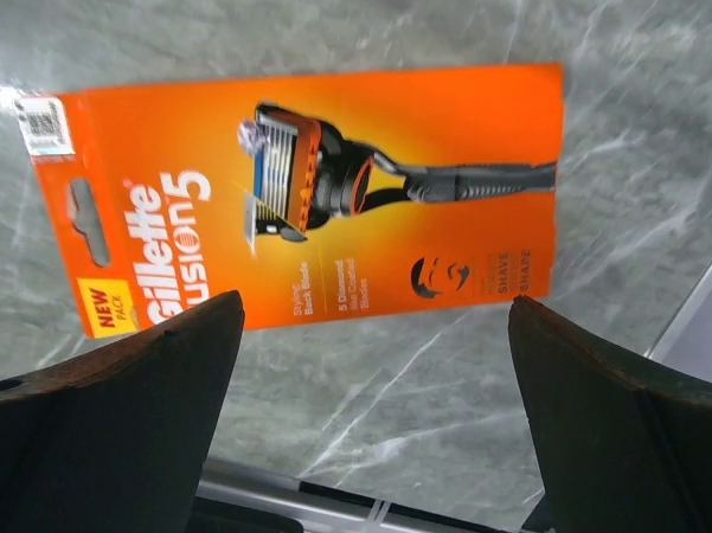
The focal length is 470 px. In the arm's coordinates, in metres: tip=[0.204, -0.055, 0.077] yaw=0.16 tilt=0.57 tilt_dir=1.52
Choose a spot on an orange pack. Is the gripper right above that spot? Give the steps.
Orange pack: pixel (361, 194)
Going straight down, the gripper lands at: (361, 256)
Gap right in the picture: about 0.001 m
Gap up in the picture: about 0.025 m
Picture right, in the arm's axes = (cos(yaw), sin(yaw)) = (cos(0.16), sin(0.16)) = (0.987, 0.159)
Picture up, in the arm's axes = (-sin(yaw), cos(yaw)) = (-0.159, 0.987)
Move = gap right * picture right + gap up * picture up = 0.001 * (0.987, 0.159) + 0.025 * (-0.159, 0.987) = (-0.003, 0.025) m
Target = tip + move = (0.204, -0.055) + (-0.003, 0.025) = (0.201, -0.030) m
Length of the move = sqrt((-0.003)^2 + 0.025^2) = 0.025 m
Lined up (within 0.02 m)? 0.025 >= 0.02, so no
